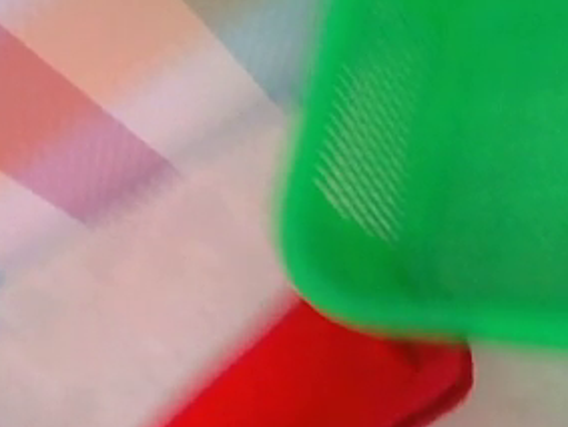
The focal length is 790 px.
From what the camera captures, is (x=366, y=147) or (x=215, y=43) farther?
(x=215, y=43)

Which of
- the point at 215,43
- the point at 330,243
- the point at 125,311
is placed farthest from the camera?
the point at 125,311

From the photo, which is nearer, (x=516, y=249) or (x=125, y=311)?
(x=516, y=249)

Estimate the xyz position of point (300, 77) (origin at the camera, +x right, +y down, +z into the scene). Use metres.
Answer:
(0.010, -0.092, 0.553)

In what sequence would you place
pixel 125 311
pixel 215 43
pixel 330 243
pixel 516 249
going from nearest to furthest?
pixel 330 243 < pixel 516 249 < pixel 215 43 < pixel 125 311

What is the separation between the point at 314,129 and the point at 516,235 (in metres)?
0.126

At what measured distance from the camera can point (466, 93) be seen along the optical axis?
486 mm

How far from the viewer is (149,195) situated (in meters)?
0.576

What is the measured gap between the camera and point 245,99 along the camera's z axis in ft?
1.815

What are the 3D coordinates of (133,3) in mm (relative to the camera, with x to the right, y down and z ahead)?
(-88, -121, 467)

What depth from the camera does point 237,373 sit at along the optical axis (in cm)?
45.4

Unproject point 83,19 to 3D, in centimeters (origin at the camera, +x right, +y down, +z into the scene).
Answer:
(-11.7, -11.2, 46.4)

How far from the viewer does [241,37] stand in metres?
0.511

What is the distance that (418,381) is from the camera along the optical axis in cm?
41.7

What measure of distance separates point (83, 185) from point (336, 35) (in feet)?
0.778

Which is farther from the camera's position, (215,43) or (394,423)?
(215,43)

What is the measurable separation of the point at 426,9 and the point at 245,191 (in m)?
0.159

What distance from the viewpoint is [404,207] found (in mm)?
462

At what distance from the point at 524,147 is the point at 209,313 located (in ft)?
0.703

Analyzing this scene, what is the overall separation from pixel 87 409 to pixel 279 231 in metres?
0.224

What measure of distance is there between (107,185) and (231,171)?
0.098 metres

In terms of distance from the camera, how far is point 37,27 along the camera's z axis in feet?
1.502

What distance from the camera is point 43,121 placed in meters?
0.514
